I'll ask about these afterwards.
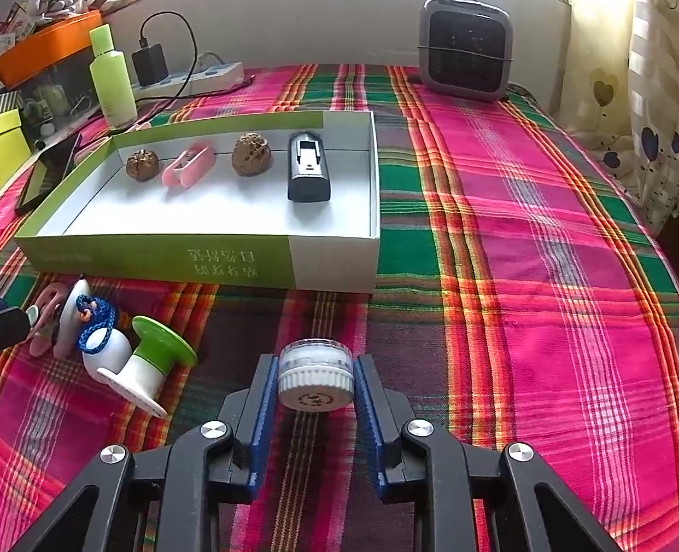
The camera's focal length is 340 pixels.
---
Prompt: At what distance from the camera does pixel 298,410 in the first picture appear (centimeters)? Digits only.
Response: 12

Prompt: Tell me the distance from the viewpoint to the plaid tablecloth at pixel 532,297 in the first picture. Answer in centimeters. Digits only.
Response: 16

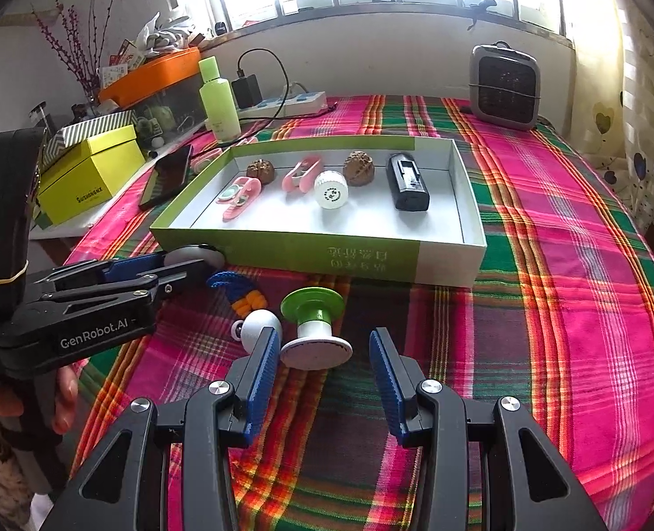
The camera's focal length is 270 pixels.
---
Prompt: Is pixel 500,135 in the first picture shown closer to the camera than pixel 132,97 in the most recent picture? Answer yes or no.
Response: yes

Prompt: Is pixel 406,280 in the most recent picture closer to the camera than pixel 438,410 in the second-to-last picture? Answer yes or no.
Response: no

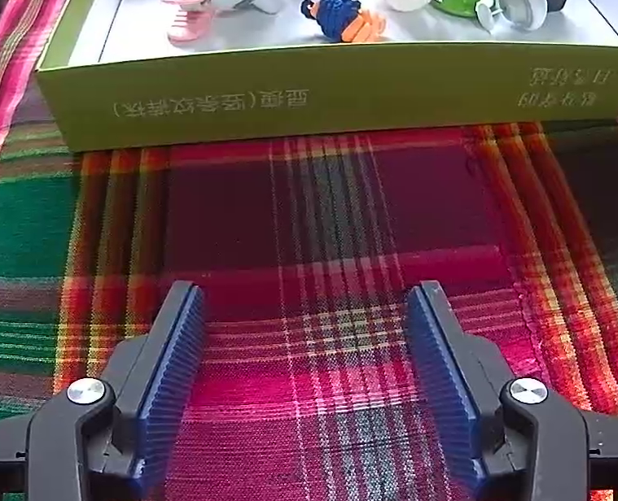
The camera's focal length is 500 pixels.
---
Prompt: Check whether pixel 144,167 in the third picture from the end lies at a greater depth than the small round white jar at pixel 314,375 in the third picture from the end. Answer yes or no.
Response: yes

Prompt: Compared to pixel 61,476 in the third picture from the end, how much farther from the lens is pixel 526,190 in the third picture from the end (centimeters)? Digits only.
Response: 13

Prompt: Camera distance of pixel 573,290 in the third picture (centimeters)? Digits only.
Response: 13

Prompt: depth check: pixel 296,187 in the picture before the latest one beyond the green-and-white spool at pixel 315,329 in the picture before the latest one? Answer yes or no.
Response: yes

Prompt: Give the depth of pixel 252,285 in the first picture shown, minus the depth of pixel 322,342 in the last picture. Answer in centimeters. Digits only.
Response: 4

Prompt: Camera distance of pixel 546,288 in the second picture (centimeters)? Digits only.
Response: 14

